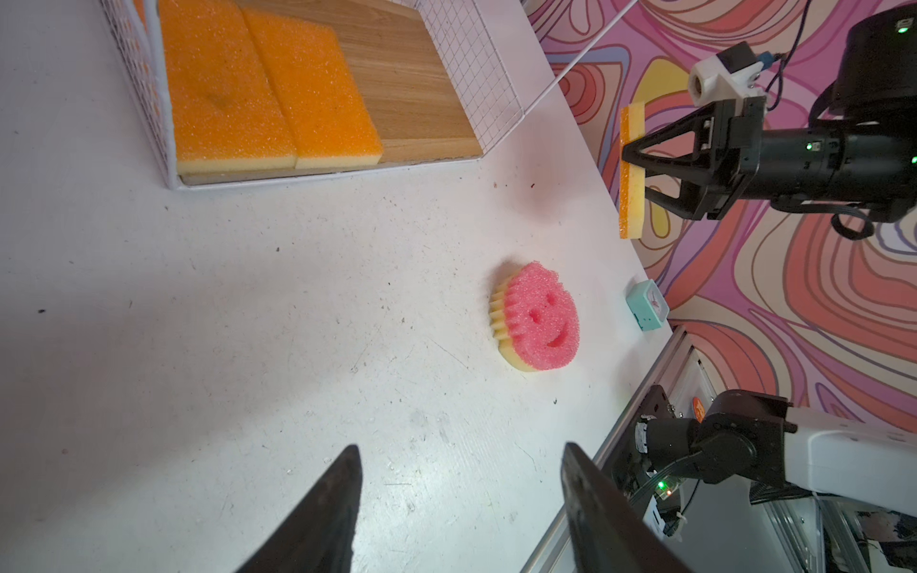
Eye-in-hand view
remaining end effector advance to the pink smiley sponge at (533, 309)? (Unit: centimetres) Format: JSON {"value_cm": 21.7}
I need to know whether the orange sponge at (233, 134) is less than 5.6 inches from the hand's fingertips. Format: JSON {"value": false}
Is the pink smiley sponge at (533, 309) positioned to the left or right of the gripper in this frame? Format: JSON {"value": "right"}
